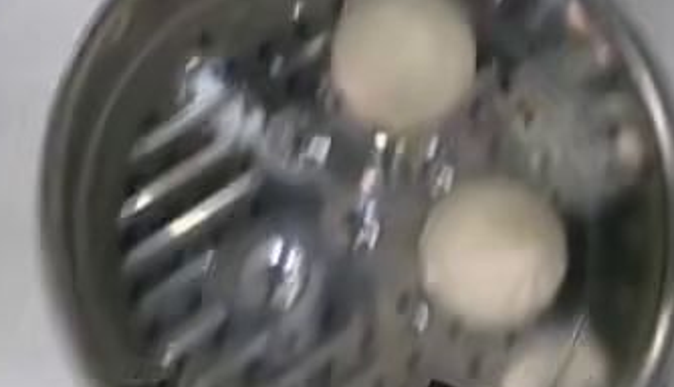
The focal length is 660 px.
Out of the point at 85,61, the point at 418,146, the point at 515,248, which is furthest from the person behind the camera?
the point at 418,146

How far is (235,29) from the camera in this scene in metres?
0.363

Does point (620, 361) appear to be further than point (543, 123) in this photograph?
No

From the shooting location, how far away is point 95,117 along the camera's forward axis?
30.2 cm

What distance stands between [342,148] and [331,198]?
0.028 meters

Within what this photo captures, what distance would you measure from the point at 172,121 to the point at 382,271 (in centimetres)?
13.7

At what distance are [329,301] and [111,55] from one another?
0.536ft

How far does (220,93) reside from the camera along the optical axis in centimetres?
35.5

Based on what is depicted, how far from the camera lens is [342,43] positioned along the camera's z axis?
0.349 meters

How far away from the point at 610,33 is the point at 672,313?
5.31 inches

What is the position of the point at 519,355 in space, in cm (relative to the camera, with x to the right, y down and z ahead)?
(9.8, 8.9, 36.5)

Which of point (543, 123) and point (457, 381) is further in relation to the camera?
point (543, 123)

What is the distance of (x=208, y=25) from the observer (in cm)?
36.0

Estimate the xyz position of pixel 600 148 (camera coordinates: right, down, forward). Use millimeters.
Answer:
(140, -24, 372)

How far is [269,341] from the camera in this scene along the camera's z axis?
13.29 inches

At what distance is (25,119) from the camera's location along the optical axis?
0.473 m

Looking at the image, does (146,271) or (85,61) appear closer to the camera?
(85,61)

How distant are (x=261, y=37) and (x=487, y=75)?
0.426 feet

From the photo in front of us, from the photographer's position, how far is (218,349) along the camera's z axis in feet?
1.086

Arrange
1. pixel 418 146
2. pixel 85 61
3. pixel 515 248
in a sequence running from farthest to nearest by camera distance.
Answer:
pixel 418 146 → pixel 515 248 → pixel 85 61

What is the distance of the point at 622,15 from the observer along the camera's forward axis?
0.328 m

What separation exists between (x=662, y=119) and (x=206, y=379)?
0.832ft

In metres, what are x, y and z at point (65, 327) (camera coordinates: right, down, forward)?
(-0.114, 0.056, 0.264)
